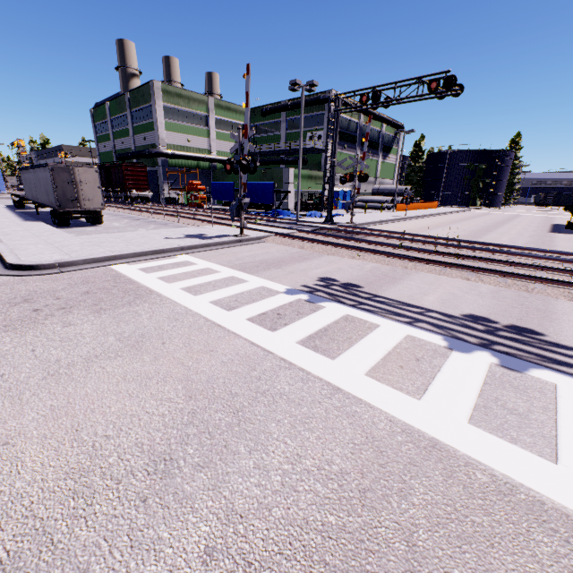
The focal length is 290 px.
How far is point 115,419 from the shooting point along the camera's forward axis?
11.3ft

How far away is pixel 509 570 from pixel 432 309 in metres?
5.49

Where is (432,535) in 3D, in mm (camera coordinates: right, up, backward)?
(1214, -2069, -2377)

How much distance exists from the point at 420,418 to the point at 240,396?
2.34 metres

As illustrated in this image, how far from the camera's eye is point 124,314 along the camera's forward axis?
20.5 ft

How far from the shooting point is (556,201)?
60.5 meters

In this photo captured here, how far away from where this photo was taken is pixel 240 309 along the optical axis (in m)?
6.71

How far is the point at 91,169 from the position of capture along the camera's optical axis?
19188mm

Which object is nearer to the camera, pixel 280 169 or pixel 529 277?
pixel 529 277

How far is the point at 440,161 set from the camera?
6825cm

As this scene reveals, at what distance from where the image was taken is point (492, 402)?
394 cm

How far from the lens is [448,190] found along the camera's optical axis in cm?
6781

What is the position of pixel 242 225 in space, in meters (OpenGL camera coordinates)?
(-2.31, 3.20, -14.95)

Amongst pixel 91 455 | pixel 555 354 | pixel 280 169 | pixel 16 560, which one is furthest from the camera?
pixel 280 169

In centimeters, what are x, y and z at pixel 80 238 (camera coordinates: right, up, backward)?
(-953, 221, -1323)

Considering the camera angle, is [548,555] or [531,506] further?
[531,506]

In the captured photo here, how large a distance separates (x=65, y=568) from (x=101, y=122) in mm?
64023

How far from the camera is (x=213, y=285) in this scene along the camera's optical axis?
8.31 meters

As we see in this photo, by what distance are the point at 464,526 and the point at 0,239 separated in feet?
57.6

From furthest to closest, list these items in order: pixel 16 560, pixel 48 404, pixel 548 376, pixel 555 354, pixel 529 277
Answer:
1. pixel 529 277
2. pixel 555 354
3. pixel 548 376
4. pixel 48 404
5. pixel 16 560

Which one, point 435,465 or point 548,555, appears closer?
point 548,555

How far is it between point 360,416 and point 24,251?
12930 mm

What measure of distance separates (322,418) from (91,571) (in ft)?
7.95
